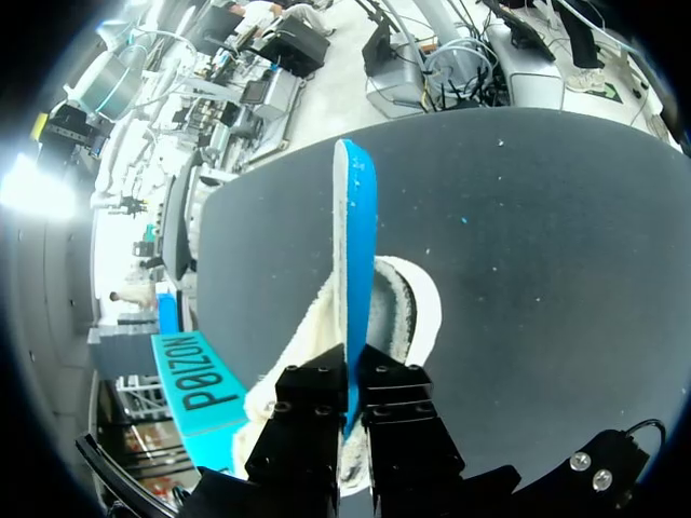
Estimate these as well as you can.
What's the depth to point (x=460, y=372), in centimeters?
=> Roughly 13.8 cm
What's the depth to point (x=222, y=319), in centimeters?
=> Roughly 39.7 cm
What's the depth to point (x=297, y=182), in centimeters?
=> Roughly 25.6 cm
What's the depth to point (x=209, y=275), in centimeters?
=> Roughly 45.3 cm
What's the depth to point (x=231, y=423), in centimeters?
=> Roughly 24.6 cm
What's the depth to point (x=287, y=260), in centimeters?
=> Roughly 26.0 cm
